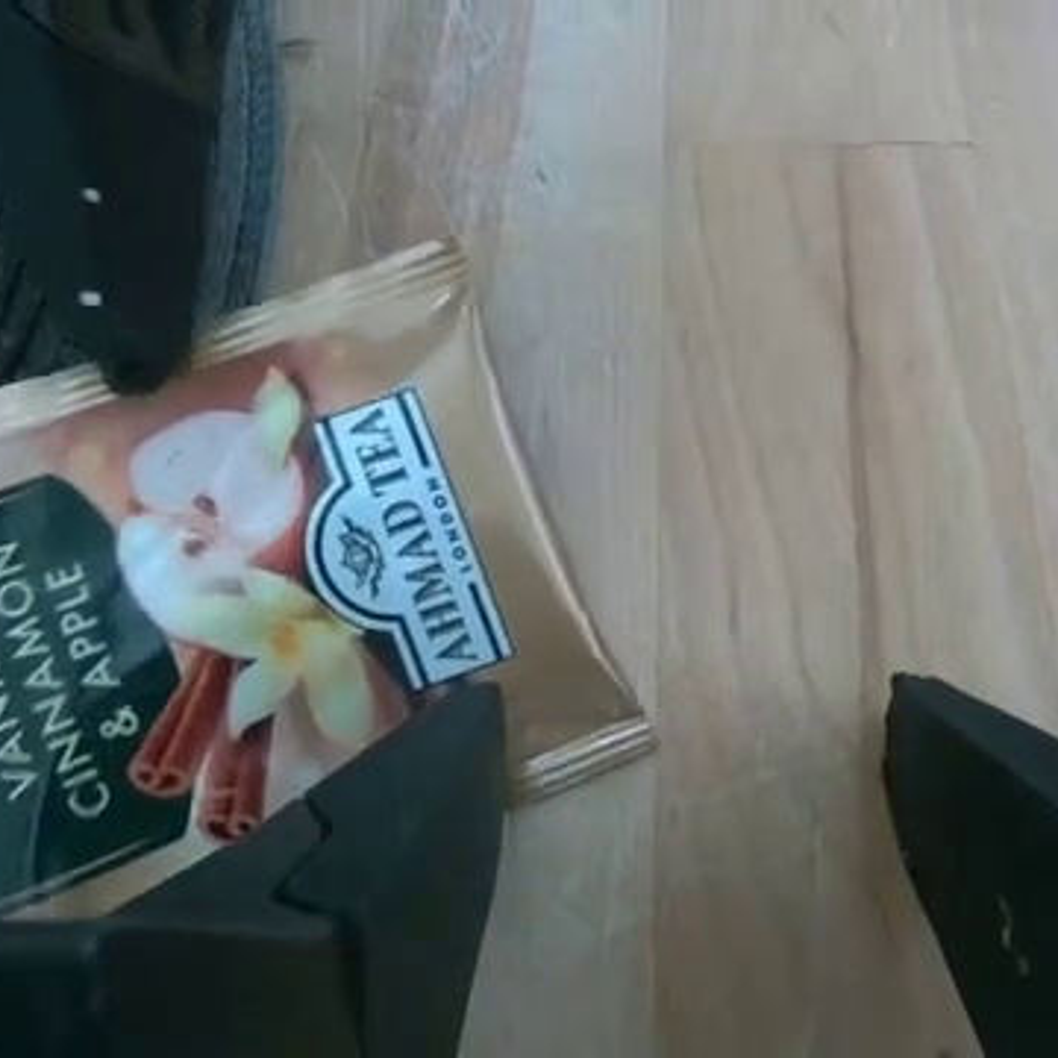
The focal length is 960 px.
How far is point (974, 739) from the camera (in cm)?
8.6
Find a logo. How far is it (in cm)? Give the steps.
Location: (398, 571)
Edges: (312, 577), (466, 520)
Size in the image = √((466 − 312)² + (577 − 520)²) = 164 px
Real size ≈ 1.9 cm
Depth = focal length × real size / size in the image = 960 × 1.9 / 164 = 11.1 cm
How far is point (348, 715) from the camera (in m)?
0.11
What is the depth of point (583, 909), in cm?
11.1
